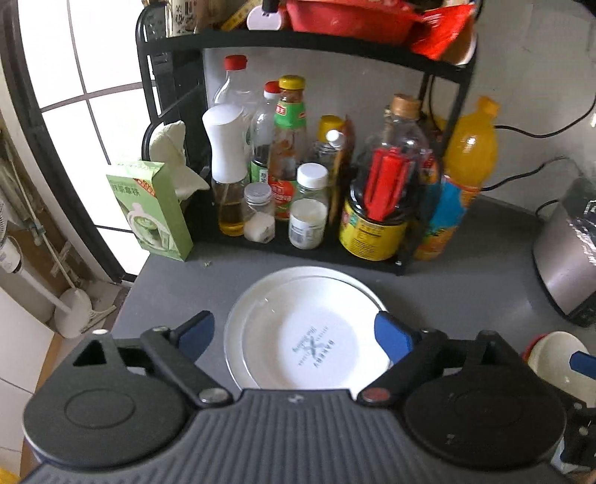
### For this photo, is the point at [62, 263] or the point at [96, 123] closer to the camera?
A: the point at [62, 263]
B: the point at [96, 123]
B: the point at [96, 123]

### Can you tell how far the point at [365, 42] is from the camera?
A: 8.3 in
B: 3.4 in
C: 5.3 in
A: 8.3 in

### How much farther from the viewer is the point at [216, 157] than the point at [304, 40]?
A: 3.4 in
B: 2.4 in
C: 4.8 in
C: 4.8 in

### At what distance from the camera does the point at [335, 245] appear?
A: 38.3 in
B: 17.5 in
B: 17.5 in

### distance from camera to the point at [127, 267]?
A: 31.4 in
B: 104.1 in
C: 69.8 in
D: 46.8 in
D: 46.8 in

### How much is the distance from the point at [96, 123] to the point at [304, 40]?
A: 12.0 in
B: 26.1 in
B: 26.1 in

